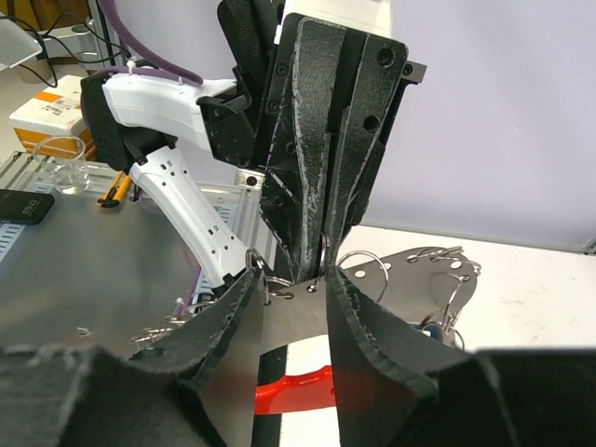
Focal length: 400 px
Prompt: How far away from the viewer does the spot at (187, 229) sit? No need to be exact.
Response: ~54 centimeters

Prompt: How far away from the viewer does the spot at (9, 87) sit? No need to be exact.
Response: ~234 centimeters

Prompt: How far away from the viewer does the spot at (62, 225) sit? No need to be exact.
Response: ~74 centimeters

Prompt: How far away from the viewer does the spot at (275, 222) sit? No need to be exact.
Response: ~21 centimeters

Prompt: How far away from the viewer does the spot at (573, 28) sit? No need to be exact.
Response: ~59 centimeters

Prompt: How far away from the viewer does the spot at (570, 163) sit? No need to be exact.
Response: ~76 centimeters

